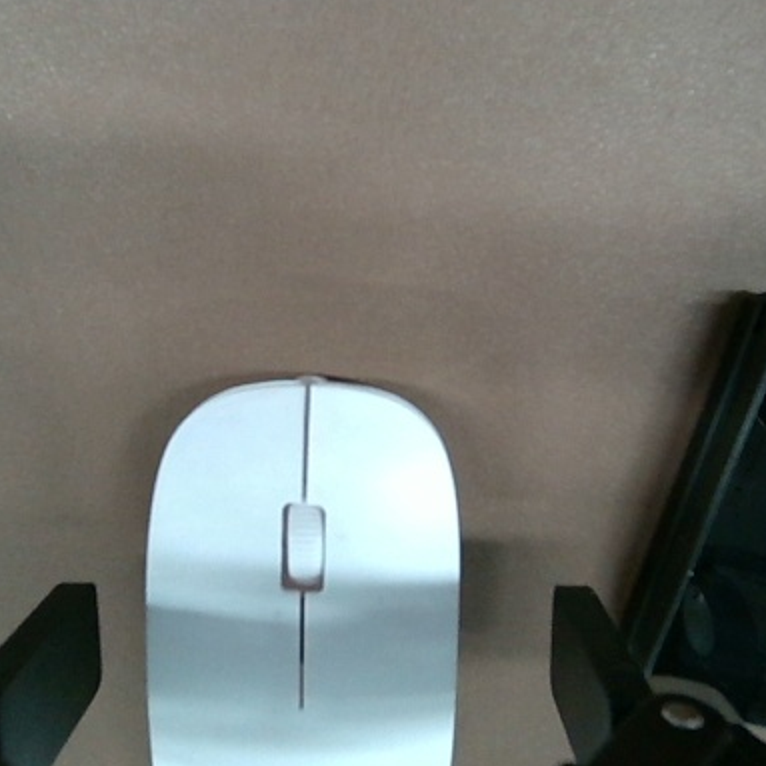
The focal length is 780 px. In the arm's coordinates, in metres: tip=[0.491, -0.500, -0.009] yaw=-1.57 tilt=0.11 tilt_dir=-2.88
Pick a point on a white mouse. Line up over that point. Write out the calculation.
White mouse: at (303, 601)
Spot straight below the gripper: (325, 631)
Offset right in the picture ≈ -0.002 m
Offset up in the picture ≈ 0.023 m
Picture right, in the arm's axes = (cos(yaw), sin(yaw)) = (cos(-1.57), sin(-1.57)) = (0.001, -1.000)
Picture up, in the arm's axes = (-sin(yaw), cos(yaw)) = (1.000, 0.001)
Move = offset right * picture right + offset up * picture up = -0.002 * (0.001, -1.000) + 0.023 * (1.000, 0.001) = (0.023, 0.002) m
Goal = tip + move = (0.491, -0.500) + (0.023, 0.002) = (0.514, -0.498) m
Distance to move = sqrt(0.023^2 + 0.002^2) = 0.023 m
Lined up before the move (within 0.02 m)? 0.023 >= 0.02, so no
